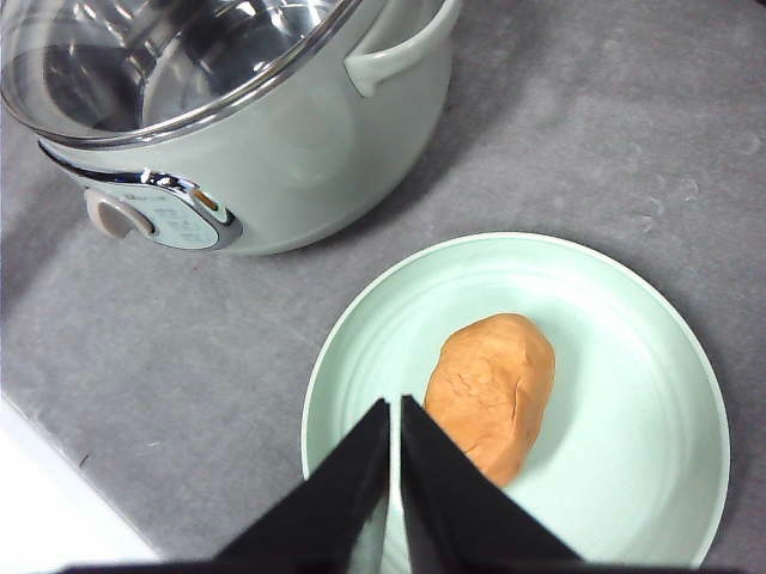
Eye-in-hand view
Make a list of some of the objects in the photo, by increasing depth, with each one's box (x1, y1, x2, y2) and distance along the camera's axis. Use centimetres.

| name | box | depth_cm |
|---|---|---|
| brown bread roll | [425, 313, 555, 487] | 23.6 |
| electric cooking pot | [1, 0, 461, 254] | 24.6 |
| light green plate | [302, 233, 729, 566] | 25.8 |

